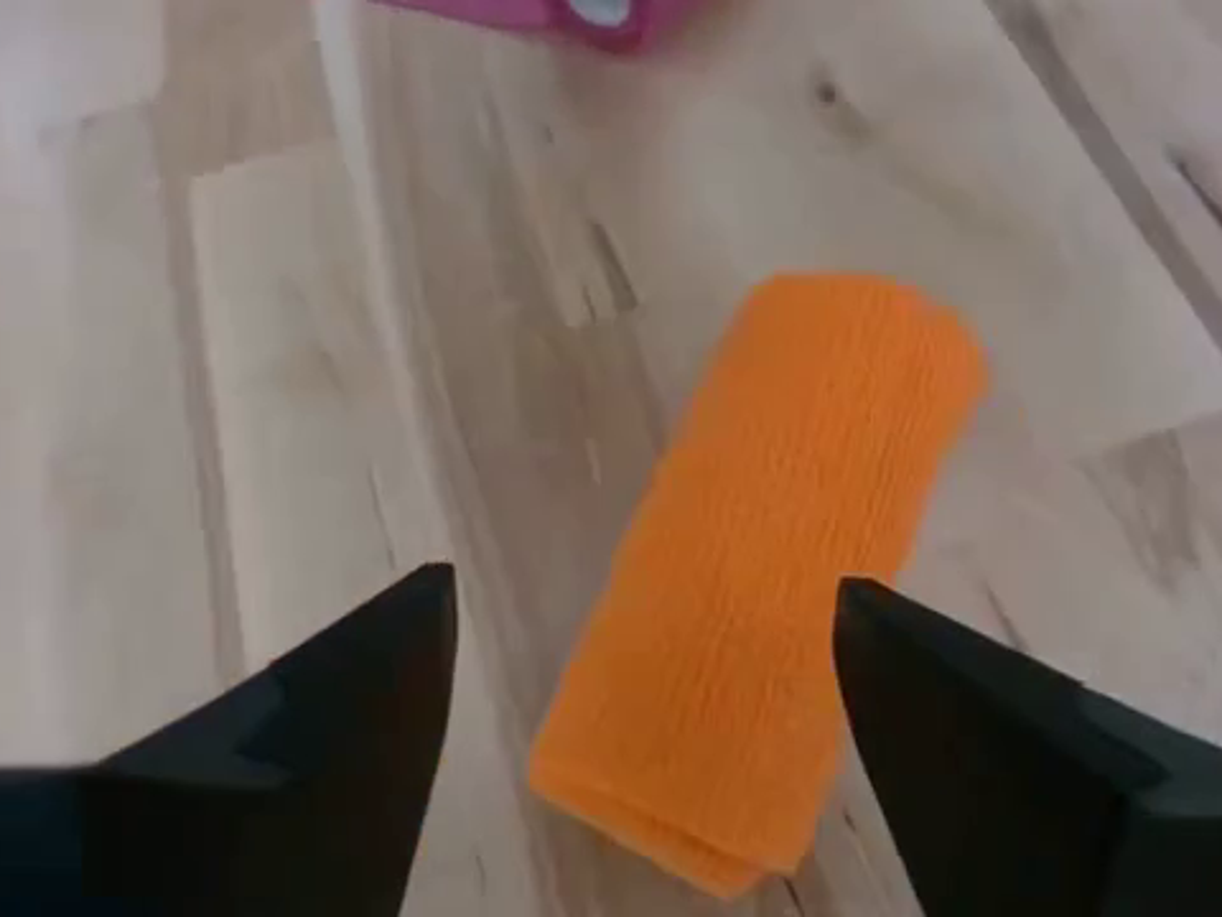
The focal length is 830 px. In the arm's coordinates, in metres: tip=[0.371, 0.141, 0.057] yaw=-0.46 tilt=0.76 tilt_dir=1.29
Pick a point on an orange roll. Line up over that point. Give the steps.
Orange roll: at (686, 752)
Spot straight below the gripper: (665, 632)
Error right in the image ≈ 0.003 m
Error up in the image ≈ -0.017 m
Image right, in the arm's axes = (cos(yaw), sin(yaw)) = (cos(-0.46), sin(-0.46)) = (0.896, -0.444)
Image up, in the arm's axes = (-sin(yaw), cos(yaw)) = (0.444, 0.896)
Move = error right · image right + error up · image up = 0.003 · (0.896, -0.444) + (-0.017) · (0.444, 0.896) = (-0.005, -0.017) m
Goal = tip + move = (0.371, 0.141) + (-0.005, -0.017) = (0.366, 0.124) m
Length of the move = √((-0.005)² + (-0.017)²) = 0.018 m
Already lined up (within 0.02 m)? 0.018 < 0.02, so yes
